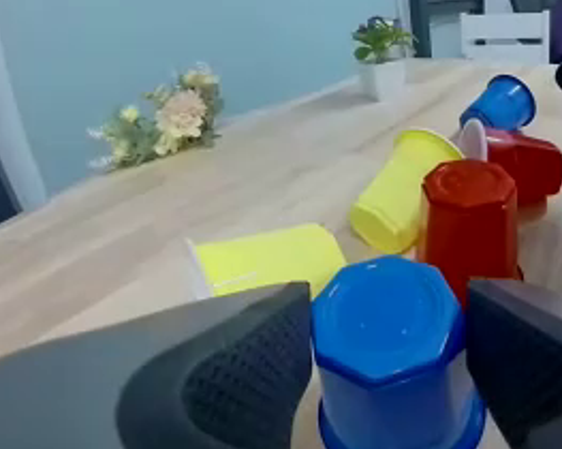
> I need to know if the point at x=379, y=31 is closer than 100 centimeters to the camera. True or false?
true
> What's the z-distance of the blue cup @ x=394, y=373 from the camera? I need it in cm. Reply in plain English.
Measured from the camera, the blue cup @ x=394, y=373 is 10.0 centimeters away.
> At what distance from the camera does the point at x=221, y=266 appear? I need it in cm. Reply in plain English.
In this image, the depth of the point at x=221, y=266 is roughly 16.2 centimeters.
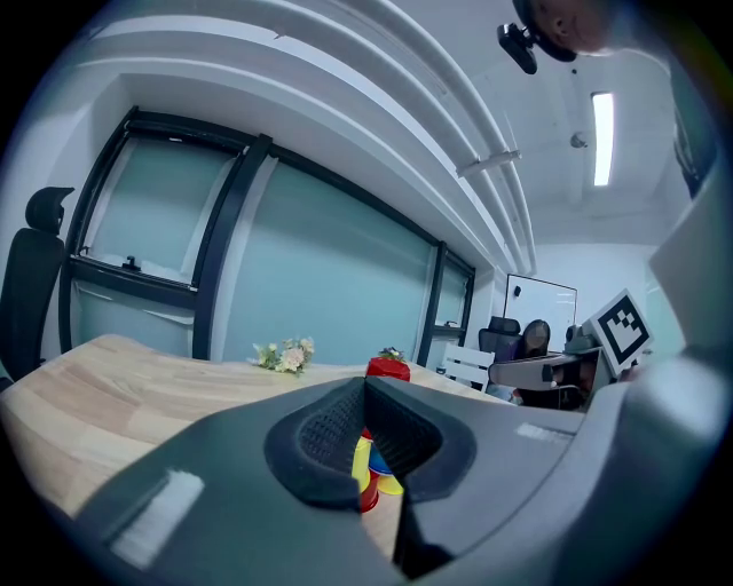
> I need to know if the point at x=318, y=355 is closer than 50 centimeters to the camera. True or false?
false
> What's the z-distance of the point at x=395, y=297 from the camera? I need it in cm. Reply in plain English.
Measured from the camera, the point at x=395, y=297 is 140.1 centimeters away.
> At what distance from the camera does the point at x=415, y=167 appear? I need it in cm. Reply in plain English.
In this image, the depth of the point at x=415, y=167 is roughly 99.6 centimeters.
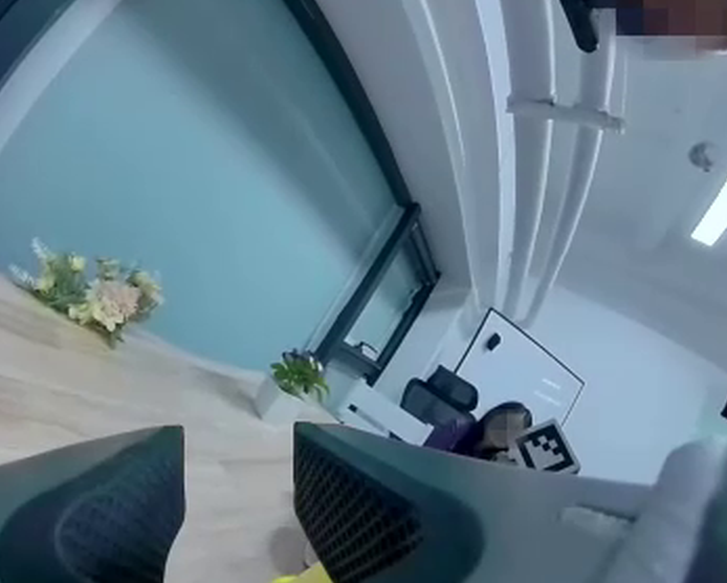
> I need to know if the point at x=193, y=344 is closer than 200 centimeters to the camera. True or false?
true
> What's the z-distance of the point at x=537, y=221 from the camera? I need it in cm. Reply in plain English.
Measured from the camera, the point at x=537, y=221 is 176.4 centimeters away.
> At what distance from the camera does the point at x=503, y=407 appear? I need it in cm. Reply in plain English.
In this image, the depth of the point at x=503, y=407 is roughly 145.7 centimeters.
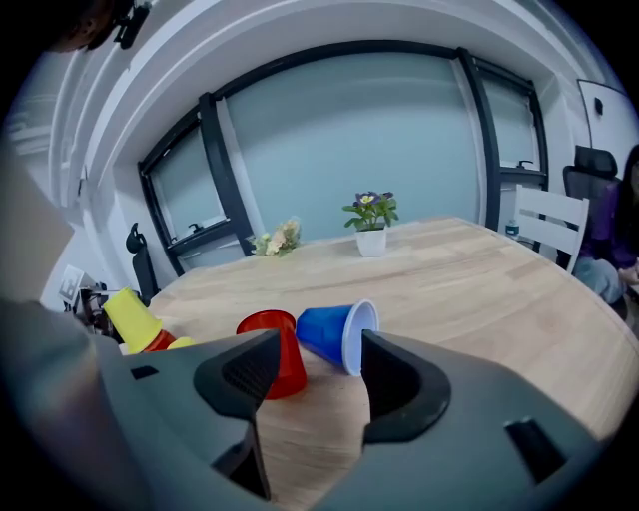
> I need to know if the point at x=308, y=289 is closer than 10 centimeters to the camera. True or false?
false
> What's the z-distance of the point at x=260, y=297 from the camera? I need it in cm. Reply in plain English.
Measured from the camera, the point at x=260, y=297 is 31.4 centimeters away.
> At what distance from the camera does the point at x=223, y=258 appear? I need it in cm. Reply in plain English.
In this image, the depth of the point at x=223, y=258 is roughly 107.6 centimeters.
